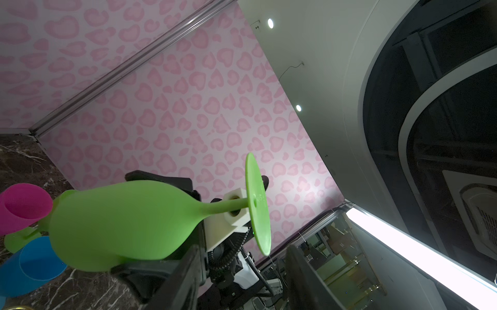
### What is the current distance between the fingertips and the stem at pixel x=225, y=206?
5.2 centimeters

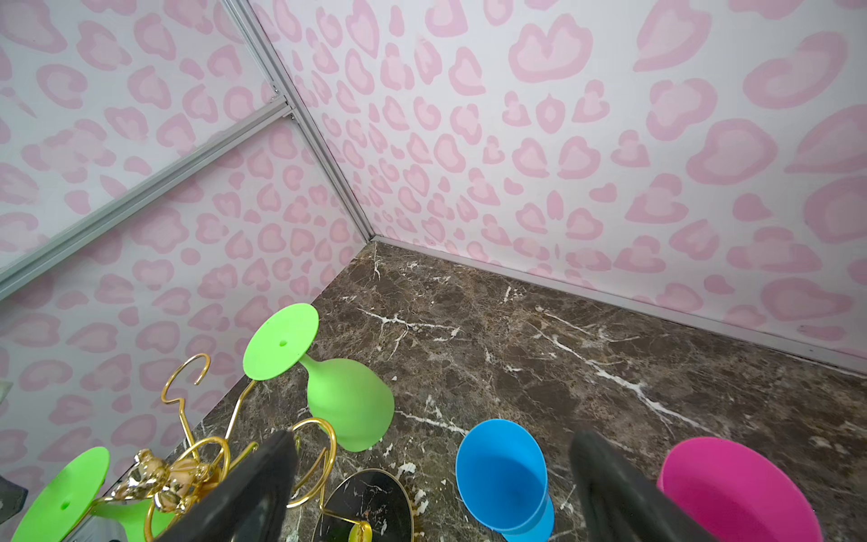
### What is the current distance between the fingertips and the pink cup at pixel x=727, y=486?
32.2 centimeters

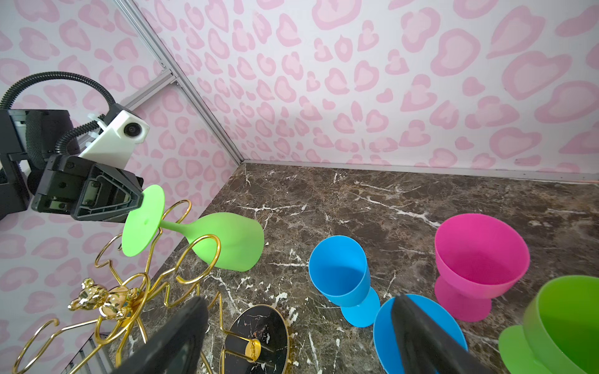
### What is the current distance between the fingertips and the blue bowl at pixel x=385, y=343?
19.9 centimeters

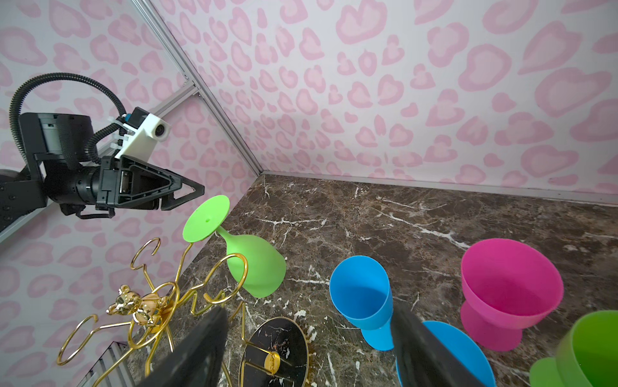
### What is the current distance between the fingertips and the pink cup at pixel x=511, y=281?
32.6 centimeters

